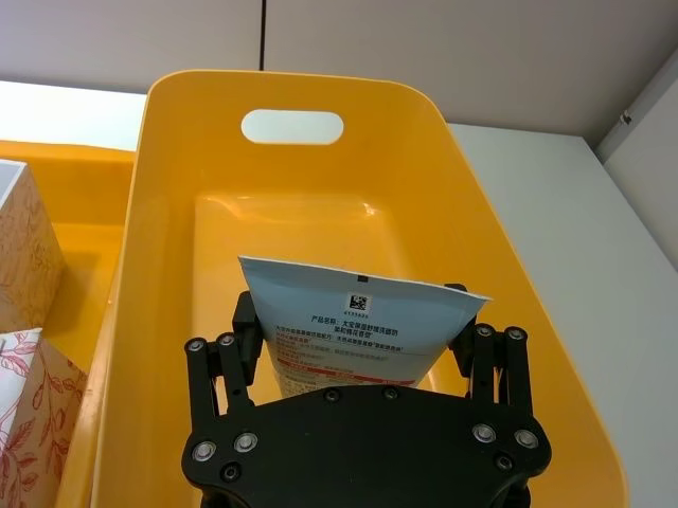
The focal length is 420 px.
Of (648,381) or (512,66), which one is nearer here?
(648,381)

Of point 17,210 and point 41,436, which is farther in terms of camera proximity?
point 17,210

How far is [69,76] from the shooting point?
0.390 meters

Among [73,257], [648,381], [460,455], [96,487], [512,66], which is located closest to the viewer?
[460,455]

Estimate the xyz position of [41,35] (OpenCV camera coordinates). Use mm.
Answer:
(-258, -187, 355)

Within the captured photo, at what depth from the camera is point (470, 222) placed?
0.881 ft

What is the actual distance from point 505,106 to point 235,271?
0.395 m

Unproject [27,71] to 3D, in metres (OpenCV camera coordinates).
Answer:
(-0.292, -0.168, 0.383)

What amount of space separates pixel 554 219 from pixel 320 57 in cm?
30.4

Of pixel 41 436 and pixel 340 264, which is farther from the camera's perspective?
pixel 340 264

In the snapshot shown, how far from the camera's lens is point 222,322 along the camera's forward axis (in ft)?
0.969

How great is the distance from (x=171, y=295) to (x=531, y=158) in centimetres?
44.8

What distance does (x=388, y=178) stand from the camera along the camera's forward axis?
1.219 ft

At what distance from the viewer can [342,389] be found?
0.121 m

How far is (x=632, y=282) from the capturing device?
0.422 metres

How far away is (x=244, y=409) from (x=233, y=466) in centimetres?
1.7

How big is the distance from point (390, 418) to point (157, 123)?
0.231 meters

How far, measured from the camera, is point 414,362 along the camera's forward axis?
0.155 meters

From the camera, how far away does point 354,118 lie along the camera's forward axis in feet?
1.080

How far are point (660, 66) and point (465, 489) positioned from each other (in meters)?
0.599

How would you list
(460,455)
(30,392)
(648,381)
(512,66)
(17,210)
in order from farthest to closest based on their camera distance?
(512,66) → (648,381) → (17,210) → (30,392) → (460,455)

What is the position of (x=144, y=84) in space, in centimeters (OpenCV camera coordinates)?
(-19.3, -16.6, 40.6)

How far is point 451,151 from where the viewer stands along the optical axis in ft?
0.948
